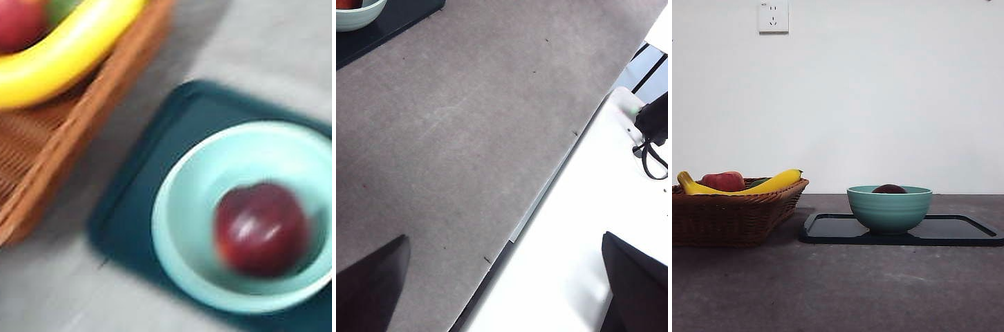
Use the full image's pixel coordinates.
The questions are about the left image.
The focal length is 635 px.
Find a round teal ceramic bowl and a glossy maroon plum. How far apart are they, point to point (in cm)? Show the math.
Round teal ceramic bowl: pixel (324, 171), depth: about 38.8 cm
Glossy maroon plum: pixel (263, 229), depth: about 36.3 cm
Difference in the image plane: about 5.2 cm
Depth difference = 38.8 - 36.3 = 2.5 cm
Total distance = sqrt(difference in the image plane^2 + depth difference^2) = sqrt(5.2^2 + 2.5^2) = 5.8 cm
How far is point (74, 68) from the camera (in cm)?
45.6
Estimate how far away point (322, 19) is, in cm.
49.3
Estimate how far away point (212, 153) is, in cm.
40.2
